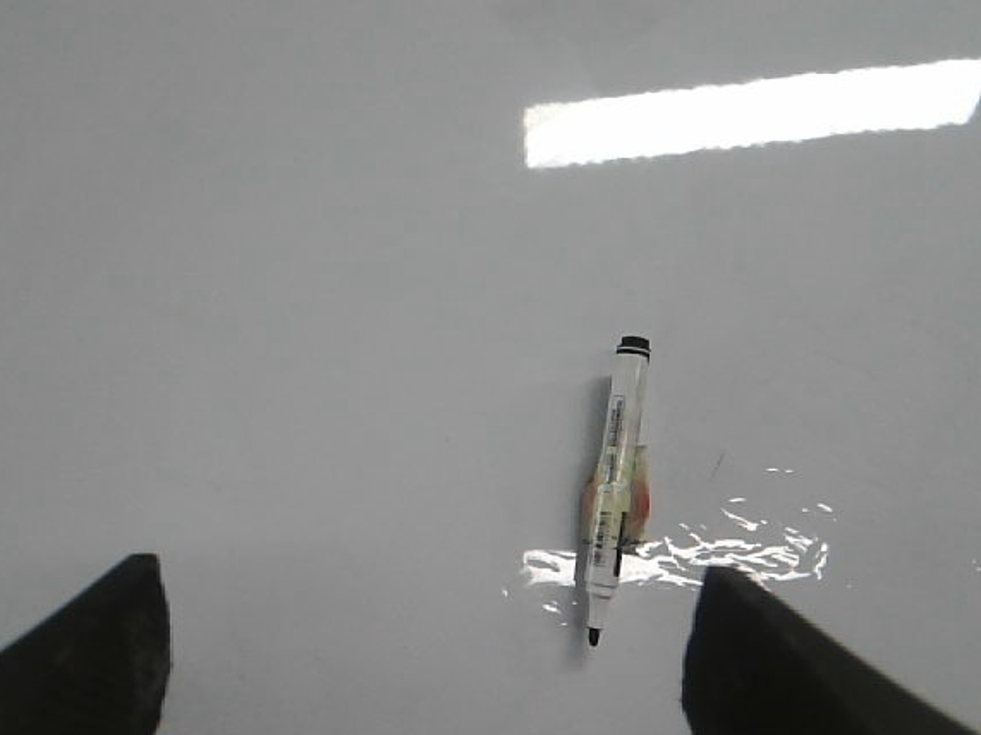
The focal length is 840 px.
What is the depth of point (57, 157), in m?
0.443
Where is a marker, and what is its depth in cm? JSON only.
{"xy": [609, 516], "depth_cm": 37.3}
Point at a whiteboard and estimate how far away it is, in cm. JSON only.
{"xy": [246, 308], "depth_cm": 42.3}
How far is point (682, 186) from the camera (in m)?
0.431
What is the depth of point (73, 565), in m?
0.397
